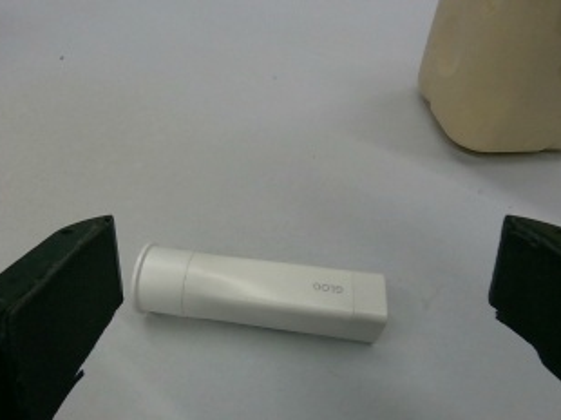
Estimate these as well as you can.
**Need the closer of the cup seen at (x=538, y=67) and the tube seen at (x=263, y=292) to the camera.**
The tube.

